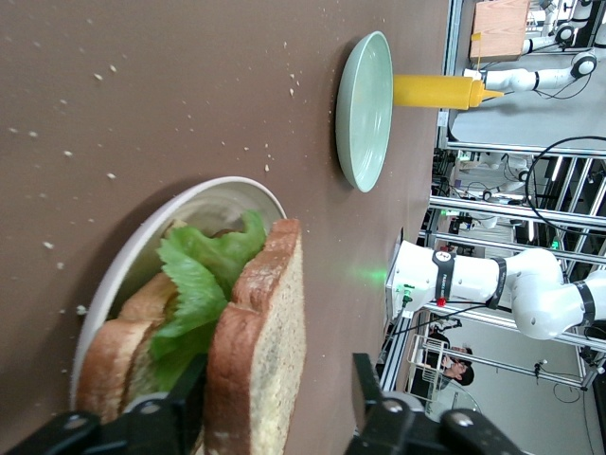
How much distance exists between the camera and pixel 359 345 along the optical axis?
0.741 metres

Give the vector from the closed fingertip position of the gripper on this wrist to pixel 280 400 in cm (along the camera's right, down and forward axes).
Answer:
(-0.2, 2.0, 1.5)

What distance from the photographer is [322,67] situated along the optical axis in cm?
37.3

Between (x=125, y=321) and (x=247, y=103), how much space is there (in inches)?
6.90

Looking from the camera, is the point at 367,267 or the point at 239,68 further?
the point at 367,267

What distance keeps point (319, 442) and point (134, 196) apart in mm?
541

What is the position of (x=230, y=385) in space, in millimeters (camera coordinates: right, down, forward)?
(-28, 56, 133)

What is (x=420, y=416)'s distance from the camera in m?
0.114

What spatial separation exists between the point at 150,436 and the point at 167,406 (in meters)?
0.018

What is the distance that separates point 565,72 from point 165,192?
106.25 inches

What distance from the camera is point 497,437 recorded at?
0.096 metres

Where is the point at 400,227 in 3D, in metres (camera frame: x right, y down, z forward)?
(0.252, -0.013, 0.985)

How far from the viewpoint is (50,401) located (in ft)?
0.543

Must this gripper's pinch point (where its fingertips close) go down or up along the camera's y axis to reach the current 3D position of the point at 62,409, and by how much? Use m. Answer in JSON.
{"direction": "down", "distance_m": 0.021}

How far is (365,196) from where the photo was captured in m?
0.602

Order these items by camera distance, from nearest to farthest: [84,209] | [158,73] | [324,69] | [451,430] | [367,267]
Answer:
[451,430]
[84,209]
[158,73]
[324,69]
[367,267]

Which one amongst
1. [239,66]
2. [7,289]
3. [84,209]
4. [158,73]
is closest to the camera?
[7,289]

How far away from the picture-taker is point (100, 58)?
16.3cm

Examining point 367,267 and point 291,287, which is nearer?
point 291,287

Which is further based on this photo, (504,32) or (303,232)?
(504,32)

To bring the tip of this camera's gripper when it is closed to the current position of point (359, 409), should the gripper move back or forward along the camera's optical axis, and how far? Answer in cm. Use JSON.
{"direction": "back", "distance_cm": 3.2}

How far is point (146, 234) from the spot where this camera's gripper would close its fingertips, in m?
0.088

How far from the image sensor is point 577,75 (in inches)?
83.35

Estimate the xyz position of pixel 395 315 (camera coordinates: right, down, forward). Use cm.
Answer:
(24.4, 22.9, 100.5)

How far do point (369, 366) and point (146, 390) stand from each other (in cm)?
9.5

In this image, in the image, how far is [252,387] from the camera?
0.134m

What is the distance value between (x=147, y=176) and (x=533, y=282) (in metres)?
0.900
